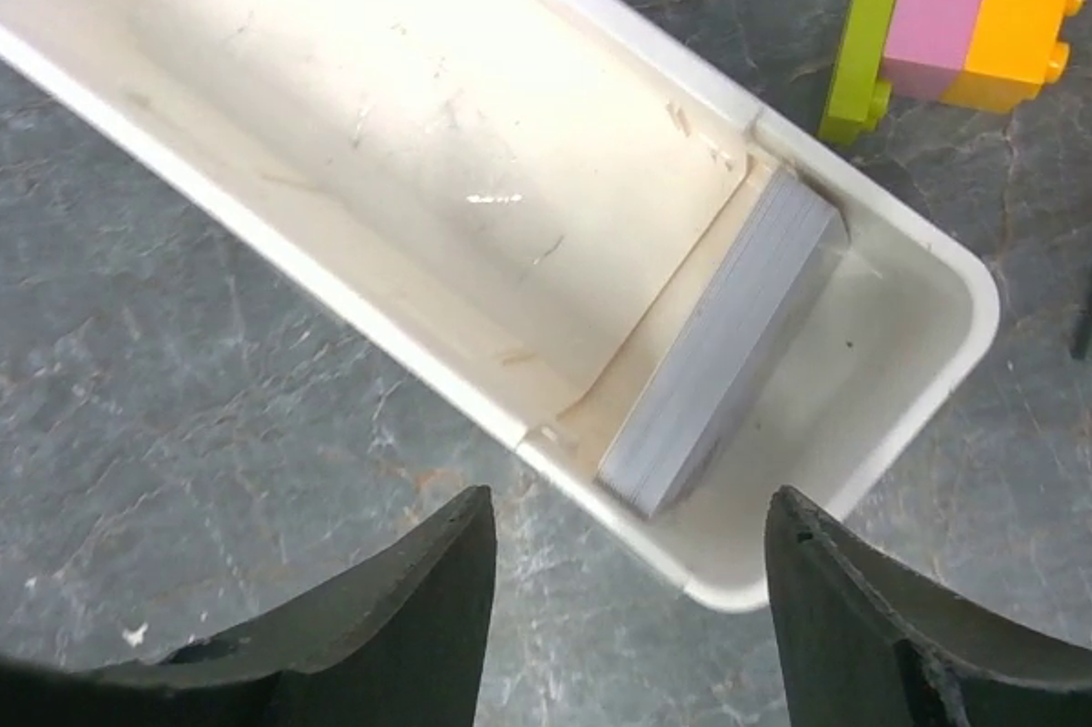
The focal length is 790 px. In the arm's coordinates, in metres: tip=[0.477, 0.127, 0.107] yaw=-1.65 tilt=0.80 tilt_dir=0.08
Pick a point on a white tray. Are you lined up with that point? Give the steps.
White tray: pixel (489, 163)
Going straight down, the gripper lands at: (652, 472)
Offset right in the image ≈ -0.058 m
Offset up in the image ≈ 0.083 m
Image right, in the arm's axes = (cos(yaw), sin(yaw)) = (cos(-1.65), sin(-1.65)) = (-0.079, -0.997)
Image up, in the arm's axes = (-sin(yaw), cos(yaw)) = (0.997, -0.079)
Move = offset right × image right + offset up × image up = -0.058 × (-0.079, -0.997) + 0.083 × (0.997, -0.079) = (0.087, 0.051) m
Target = tip + move = (0.477, 0.127) + (0.087, 0.051) = (0.564, 0.178) m
Length of the move = √(0.087² + 0.051²) = 0.101 m
Lined up (within 0.02 m)? 0.101 ≥ 0.02, so no
